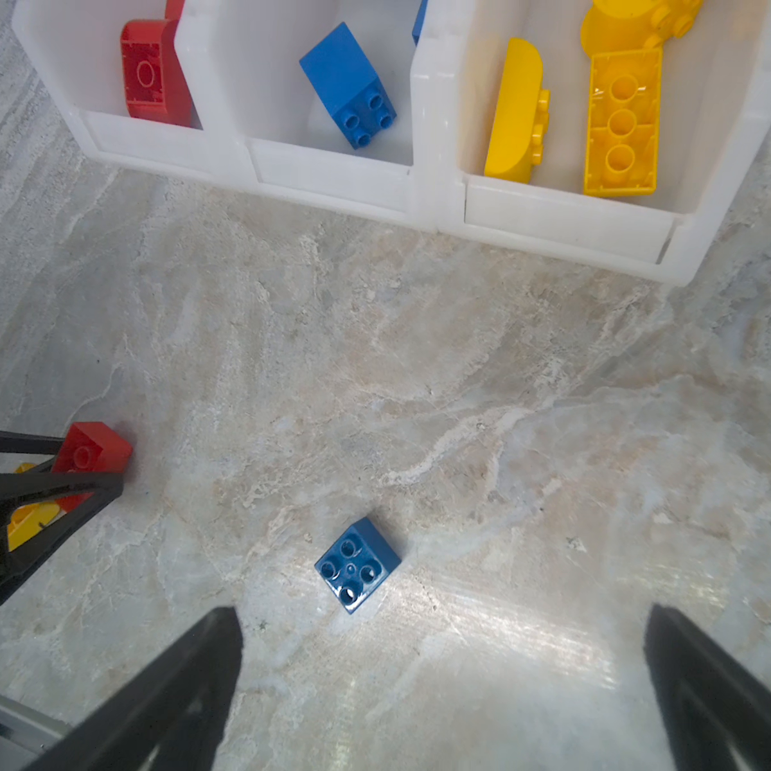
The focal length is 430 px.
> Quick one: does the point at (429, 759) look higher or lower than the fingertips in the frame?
The point at (429, 759) is lower in the frame.
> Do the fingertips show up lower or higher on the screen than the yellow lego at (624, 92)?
In the picture, the fingertips appear lower than the yellow lego at (624, 92).
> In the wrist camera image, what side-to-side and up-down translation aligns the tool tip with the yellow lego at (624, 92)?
Go 9.0 cm right and 11.3 cm up.
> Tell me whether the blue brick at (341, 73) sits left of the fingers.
Yes
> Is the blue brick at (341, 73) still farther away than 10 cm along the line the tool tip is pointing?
Yes
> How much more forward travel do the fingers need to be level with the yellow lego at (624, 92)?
18.4 cm.
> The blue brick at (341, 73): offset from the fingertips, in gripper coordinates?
Move 5.1 cm left, 12.3 cm up and 21.3 cm forward.
